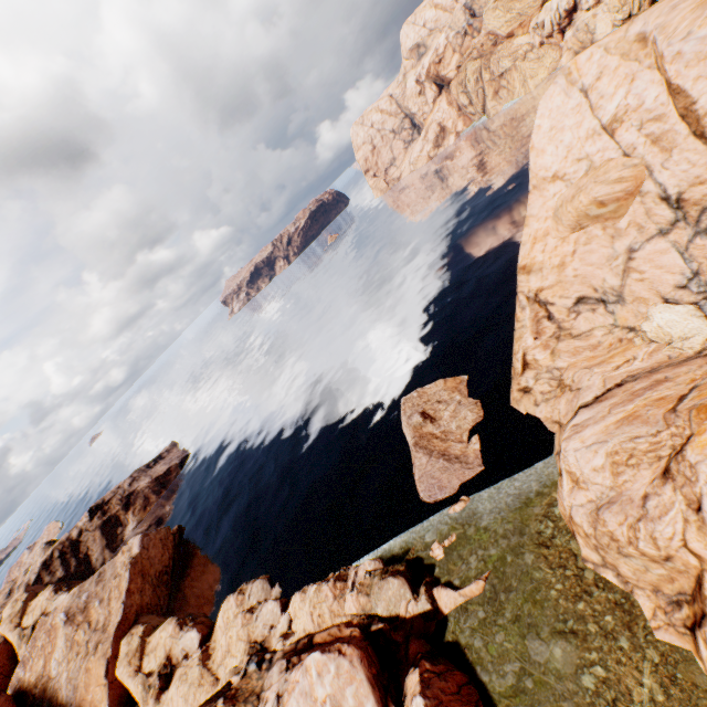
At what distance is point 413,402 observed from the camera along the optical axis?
39.9 metres

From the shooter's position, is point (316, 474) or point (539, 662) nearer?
point (539, 662)

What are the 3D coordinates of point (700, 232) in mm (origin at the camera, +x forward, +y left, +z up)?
(19078, -18750, 6528)

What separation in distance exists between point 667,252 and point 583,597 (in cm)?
1982

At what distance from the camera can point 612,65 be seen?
20.6m

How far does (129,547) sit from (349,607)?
139 ft

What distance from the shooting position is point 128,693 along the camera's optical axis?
127 feet

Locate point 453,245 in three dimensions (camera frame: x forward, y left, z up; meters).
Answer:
(65.19, -18.44, 19.86)

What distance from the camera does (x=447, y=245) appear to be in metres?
66.9

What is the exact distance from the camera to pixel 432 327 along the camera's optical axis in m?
50.9

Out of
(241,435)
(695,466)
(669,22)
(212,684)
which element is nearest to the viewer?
(695,466)

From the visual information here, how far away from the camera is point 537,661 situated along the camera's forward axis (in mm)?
16984

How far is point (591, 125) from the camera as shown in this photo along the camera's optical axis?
2244cm

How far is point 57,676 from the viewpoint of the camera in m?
46.8

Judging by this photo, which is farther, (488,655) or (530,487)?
(530,487)

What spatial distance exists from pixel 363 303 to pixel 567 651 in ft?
215

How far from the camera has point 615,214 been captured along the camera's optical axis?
22.9 metres

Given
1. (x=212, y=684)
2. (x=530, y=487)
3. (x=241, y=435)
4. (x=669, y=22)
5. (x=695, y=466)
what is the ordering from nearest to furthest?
1. (x=695, y=466)
2. (x=669, y=22)
3. (x=530, y=487)
4. (x=212, y=684)
5. (x=241, y=435)

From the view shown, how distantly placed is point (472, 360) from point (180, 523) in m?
59.2

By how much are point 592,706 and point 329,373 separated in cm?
5267

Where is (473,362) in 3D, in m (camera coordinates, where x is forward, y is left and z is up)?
(40.00, -13.56, -1.06)

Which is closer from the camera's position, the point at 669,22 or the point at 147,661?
the point at 669,22

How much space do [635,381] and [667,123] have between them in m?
13.8
